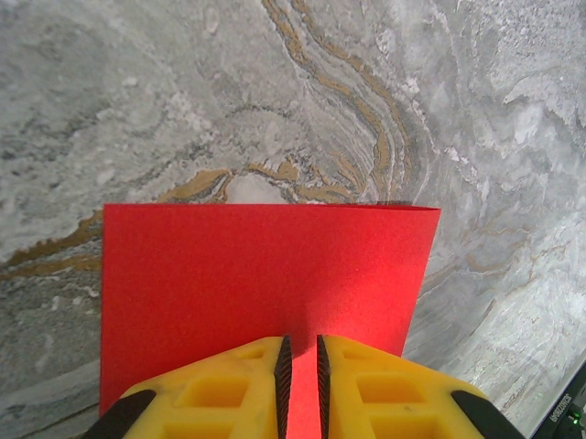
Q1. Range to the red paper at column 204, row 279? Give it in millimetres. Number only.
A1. 72

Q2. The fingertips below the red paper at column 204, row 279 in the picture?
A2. yes

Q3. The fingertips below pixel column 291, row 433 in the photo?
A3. no

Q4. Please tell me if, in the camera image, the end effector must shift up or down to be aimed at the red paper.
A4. up

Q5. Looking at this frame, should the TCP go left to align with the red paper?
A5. yes

